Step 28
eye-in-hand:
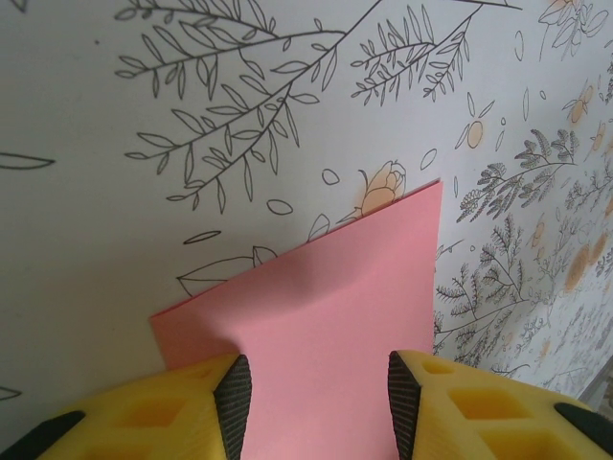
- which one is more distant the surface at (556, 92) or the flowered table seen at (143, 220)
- That's the surface at (556, 92).
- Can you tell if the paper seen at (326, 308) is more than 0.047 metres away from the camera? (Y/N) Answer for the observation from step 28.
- Y.
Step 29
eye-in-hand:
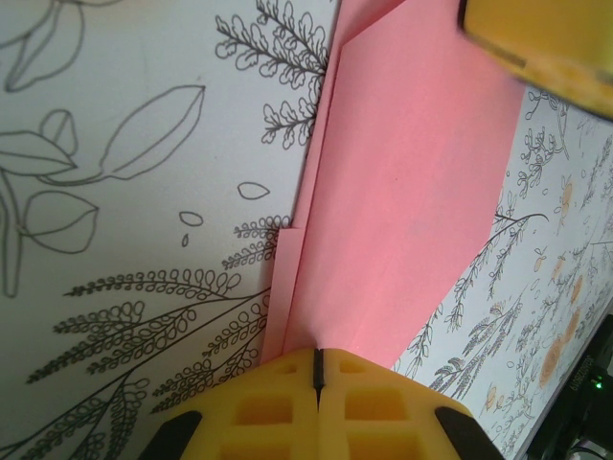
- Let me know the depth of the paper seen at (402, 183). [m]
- Its depth is about 0.100 metres.
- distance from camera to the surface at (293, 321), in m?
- Its depth is about 0.086 metres.
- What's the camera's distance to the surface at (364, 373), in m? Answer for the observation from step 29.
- The depth is 0.076 metres.
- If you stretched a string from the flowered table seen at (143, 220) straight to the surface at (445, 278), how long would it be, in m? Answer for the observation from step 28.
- Just about 0.117 metres.
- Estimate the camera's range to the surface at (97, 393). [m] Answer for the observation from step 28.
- I'd say 0.072 metres.
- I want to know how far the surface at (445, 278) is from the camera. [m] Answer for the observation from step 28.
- Maybe 0.147 metres.
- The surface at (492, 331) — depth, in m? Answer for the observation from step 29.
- The camera is 0.176 metres from the surface at (492, 331).
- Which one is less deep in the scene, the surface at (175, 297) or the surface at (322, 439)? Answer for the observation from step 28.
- The surface at (175, 297) is closer to the camera.
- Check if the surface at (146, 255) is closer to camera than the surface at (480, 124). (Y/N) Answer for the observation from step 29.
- Y.
